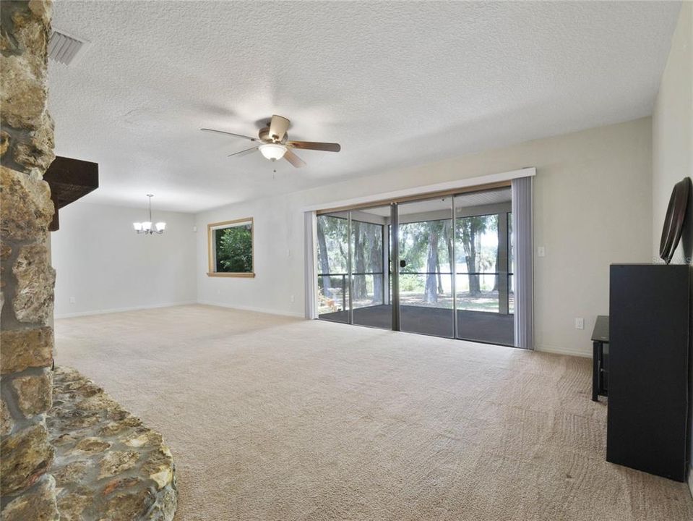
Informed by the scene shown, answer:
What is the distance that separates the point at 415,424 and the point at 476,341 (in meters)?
2.41

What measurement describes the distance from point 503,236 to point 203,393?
12.8 feet

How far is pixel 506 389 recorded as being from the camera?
2693mm

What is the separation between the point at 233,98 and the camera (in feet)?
8.75

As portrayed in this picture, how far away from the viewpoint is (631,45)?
2117 millimetres

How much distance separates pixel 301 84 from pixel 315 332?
11.2 feet

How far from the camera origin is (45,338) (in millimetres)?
809

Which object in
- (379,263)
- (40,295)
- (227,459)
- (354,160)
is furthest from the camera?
(379,263)

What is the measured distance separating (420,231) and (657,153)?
271 cm

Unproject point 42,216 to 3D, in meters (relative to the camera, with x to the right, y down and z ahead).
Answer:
(-0.73, -0.11, 0.80)

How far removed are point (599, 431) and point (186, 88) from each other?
12.0ft

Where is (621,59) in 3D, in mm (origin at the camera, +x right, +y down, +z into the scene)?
(1879, -1372, 2264)

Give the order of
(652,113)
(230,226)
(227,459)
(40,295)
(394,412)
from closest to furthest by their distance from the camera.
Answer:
(40,295), (227,459), (394,412), (652,113), (230,226)

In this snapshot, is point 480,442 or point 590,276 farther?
point 590,276

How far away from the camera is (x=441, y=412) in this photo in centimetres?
231

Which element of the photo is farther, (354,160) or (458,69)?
(354,160)

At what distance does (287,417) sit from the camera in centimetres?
226

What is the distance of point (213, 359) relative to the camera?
362 cm

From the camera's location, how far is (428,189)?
4.58 m

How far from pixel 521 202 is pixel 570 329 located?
1506 mm

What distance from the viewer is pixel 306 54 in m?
2.15

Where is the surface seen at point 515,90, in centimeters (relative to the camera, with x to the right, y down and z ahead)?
(136, -136, 266)

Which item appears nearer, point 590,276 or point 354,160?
point 590,276
